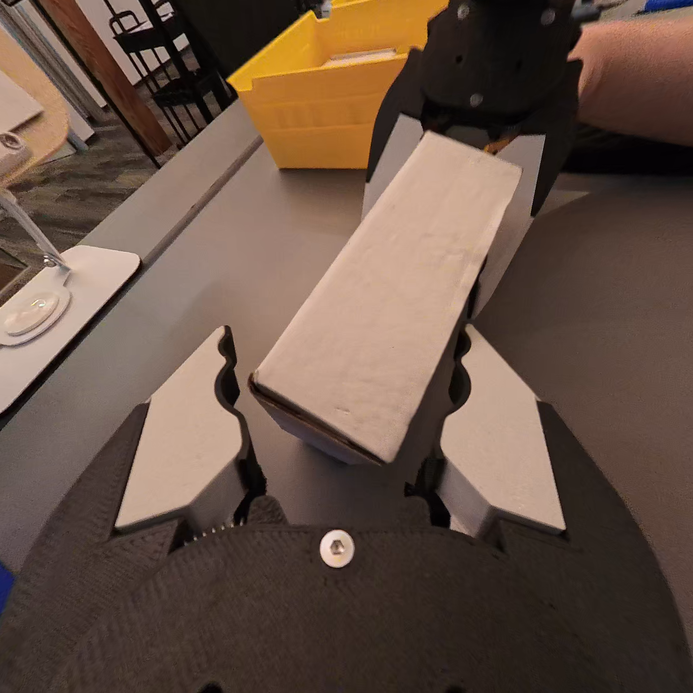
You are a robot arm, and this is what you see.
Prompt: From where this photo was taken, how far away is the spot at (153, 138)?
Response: 239 centimetres.

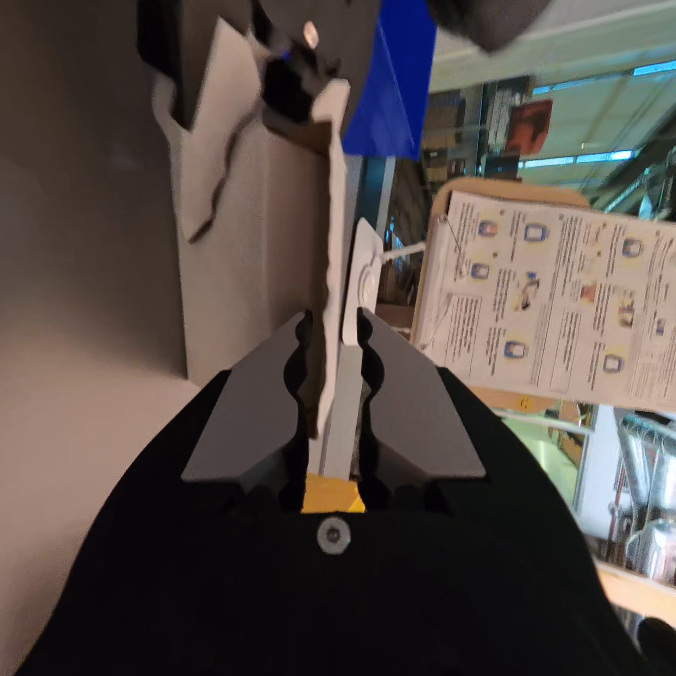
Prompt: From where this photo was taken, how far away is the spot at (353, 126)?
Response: 34 centimetres.

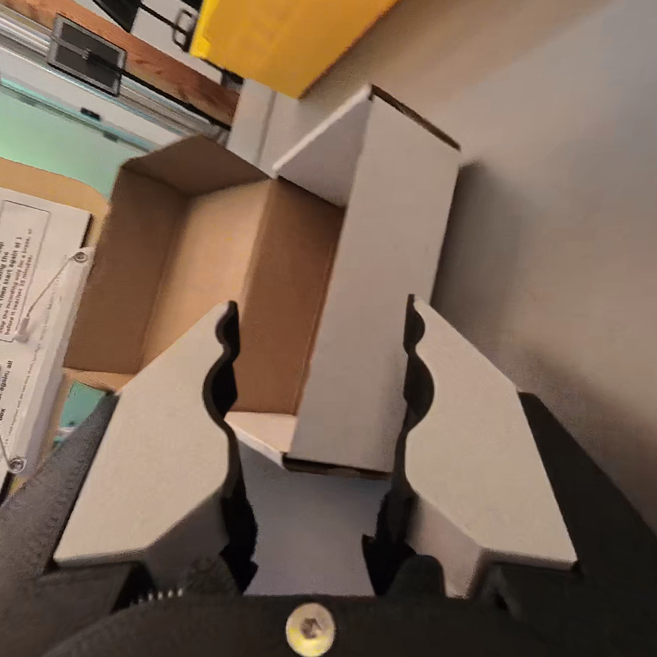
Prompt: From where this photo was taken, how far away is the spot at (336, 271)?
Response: 16 centimetres.

